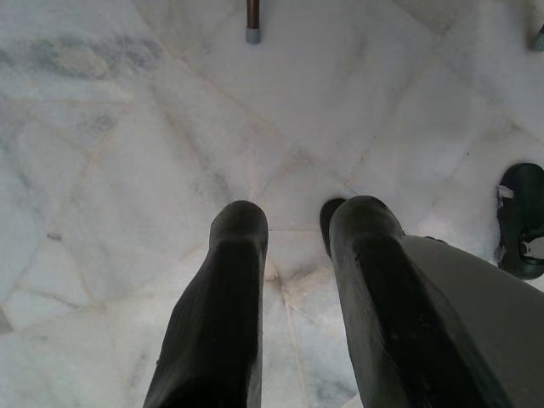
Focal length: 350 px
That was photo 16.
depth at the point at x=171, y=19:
22.7 in.
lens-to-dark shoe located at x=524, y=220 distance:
21.5 in.
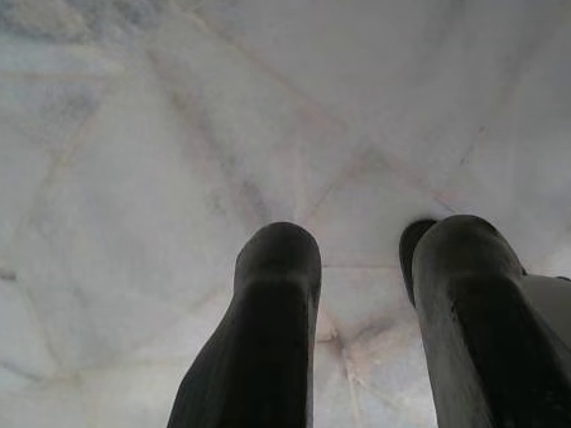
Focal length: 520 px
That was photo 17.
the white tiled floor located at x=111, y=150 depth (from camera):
24.6 in.
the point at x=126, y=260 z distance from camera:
25.0 in.
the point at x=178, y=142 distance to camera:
24.0 in.
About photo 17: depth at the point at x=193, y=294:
24.6 in.
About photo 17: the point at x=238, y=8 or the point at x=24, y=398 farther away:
The point at x=24, y=398.
